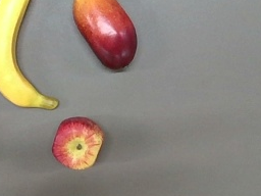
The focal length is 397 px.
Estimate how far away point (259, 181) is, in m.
0.574
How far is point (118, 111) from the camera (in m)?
0.565
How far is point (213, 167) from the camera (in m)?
0.572
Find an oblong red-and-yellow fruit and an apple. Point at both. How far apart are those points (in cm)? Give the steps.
Oblong red-and-yellow fruit: at (105, 24), depth ≈ 49.7 cm
Apple: at (79, 143), depth ≈ 51.1 cm
Gap across the image ≈ 15.5 cm
Depth gap = 51.1 - 49.7 = 1.4 cm
Straight-line distance = √(gap across the image² + depth gap²) = √(15.5² + 1.4²) = 15.6 cm
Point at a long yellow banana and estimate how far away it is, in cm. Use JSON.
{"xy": [8, 42], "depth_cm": 52.3}
